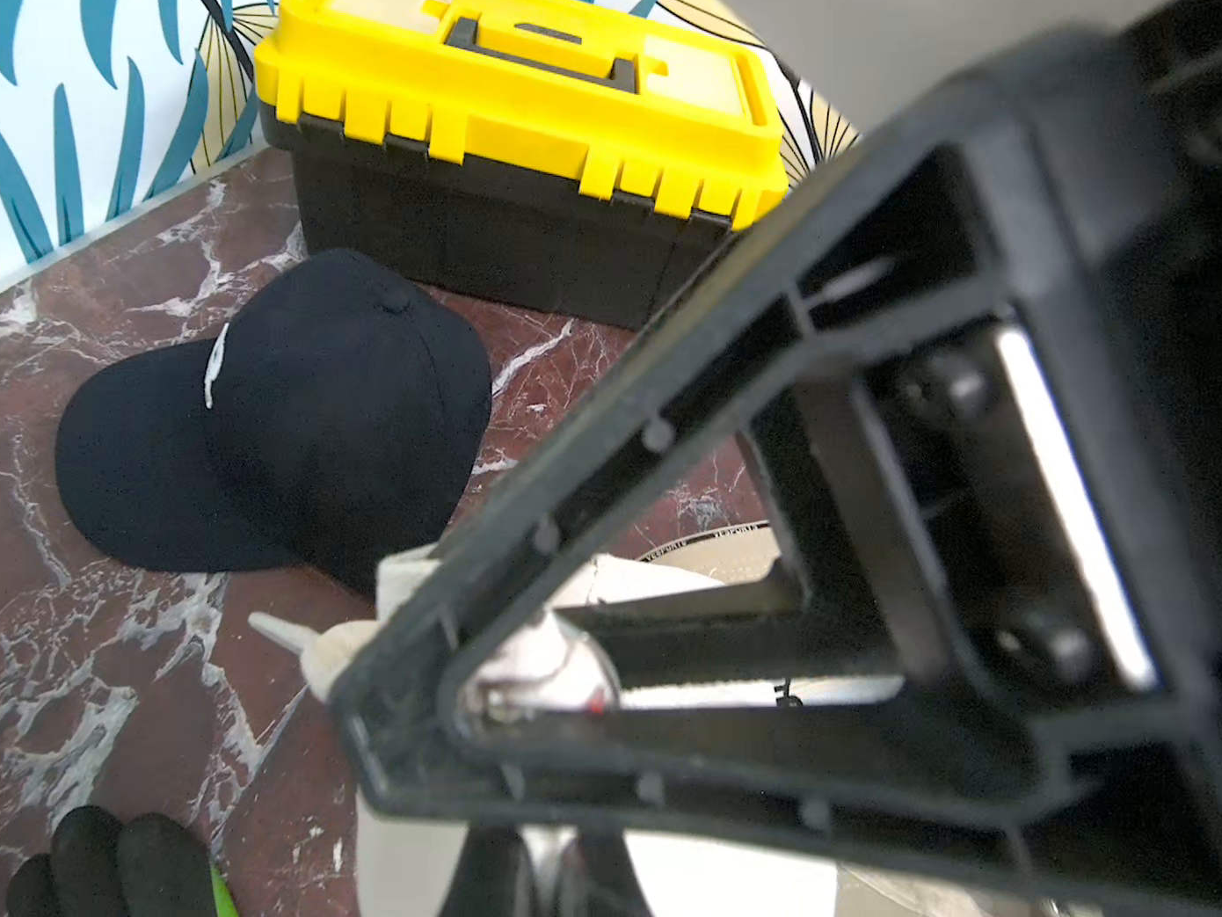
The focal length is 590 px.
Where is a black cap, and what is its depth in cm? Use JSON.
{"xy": [284, 418], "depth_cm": 29.3}
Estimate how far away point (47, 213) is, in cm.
45.9
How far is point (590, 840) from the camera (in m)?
0.07
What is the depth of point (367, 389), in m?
0.29
